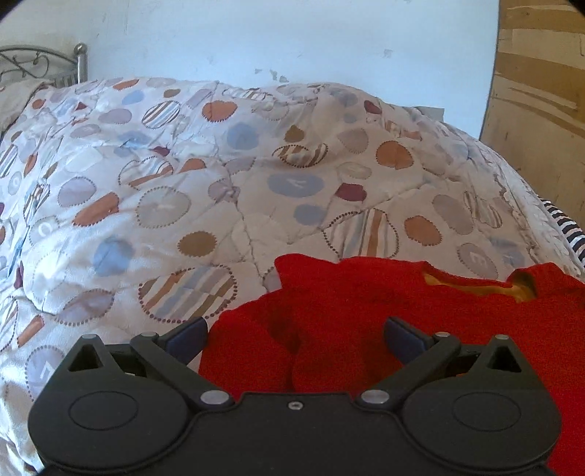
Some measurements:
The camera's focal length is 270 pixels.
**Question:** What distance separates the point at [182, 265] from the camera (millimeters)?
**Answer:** 230

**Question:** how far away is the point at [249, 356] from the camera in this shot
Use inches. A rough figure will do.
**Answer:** 5

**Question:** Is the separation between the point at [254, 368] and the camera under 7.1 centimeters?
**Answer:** Nope.

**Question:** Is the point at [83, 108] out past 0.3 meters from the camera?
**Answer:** Yep.

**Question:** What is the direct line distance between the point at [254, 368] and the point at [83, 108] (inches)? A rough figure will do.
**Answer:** 25

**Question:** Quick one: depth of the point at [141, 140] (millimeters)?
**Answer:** 372

